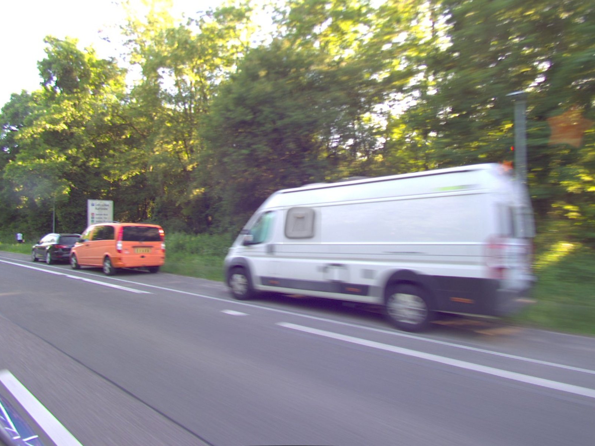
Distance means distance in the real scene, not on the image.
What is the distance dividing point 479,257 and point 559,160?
356 inches

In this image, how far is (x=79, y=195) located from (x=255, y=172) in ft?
96.1

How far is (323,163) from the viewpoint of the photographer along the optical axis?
14.6 m

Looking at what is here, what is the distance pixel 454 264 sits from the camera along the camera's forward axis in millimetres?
5306

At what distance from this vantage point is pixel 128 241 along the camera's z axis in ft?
42.1

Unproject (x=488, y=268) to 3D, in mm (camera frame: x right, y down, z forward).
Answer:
(2574, 595, 5018)

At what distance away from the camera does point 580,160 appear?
407 inches

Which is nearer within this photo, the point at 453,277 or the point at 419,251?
the point at 453,277

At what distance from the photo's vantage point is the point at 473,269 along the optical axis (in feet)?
16.8

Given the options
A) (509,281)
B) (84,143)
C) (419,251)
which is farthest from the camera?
(84,143)

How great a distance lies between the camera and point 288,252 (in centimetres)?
742

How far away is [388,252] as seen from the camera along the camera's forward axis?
598 cm

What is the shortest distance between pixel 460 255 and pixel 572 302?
296cm

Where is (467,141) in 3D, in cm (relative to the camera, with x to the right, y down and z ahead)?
(643, -299, 1411)

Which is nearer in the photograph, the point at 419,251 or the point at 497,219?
the point at 497,219

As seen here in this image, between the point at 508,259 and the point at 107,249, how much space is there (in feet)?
40.5

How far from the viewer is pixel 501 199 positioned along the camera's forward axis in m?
5.04

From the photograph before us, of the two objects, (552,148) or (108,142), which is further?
(108,142)

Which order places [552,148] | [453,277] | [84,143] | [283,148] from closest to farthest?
[453,277] → [552,148] → [283,148] → [84,143]

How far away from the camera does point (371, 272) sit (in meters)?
6.13

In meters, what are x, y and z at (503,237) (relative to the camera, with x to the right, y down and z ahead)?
(2.76, 0.19, 4.98)

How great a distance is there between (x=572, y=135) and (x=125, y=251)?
45.6ft

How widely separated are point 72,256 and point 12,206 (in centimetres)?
3836
